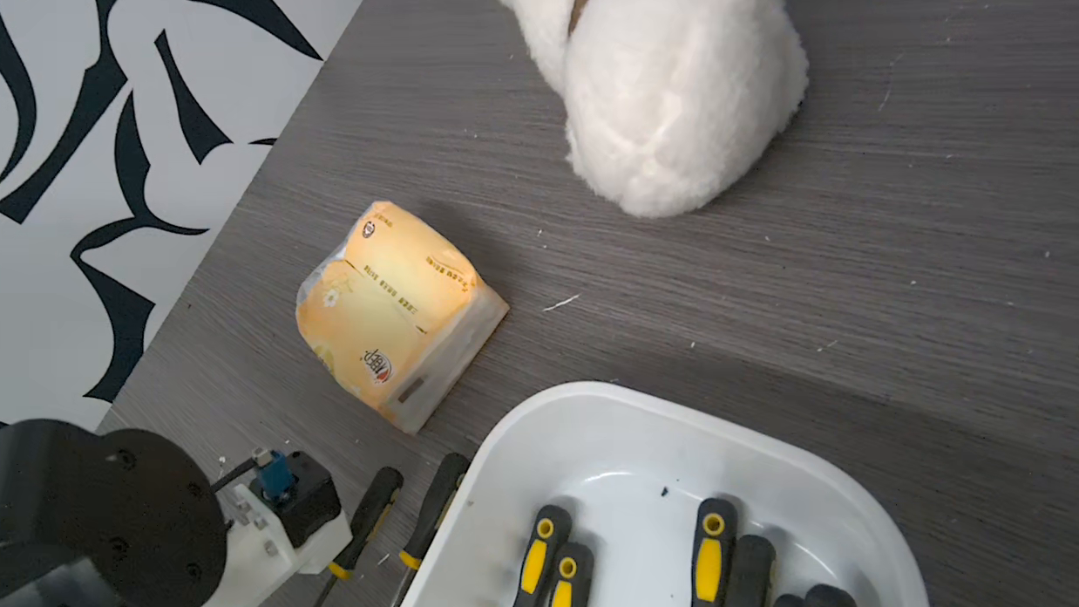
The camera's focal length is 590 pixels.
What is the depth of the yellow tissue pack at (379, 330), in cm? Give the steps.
Real size: about 10.3 cm
Opposite edges: (339, 384), (448, 242)
Size in the image = sqrt((448 - 339)^2 + (384 - 242)^2) = 179 px
Depth = focal length * real size / size in the image = 590 * 10.3 / 179 = 33.9 cm
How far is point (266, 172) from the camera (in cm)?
62.1
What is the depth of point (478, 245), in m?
0.40
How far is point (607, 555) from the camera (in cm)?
27.0
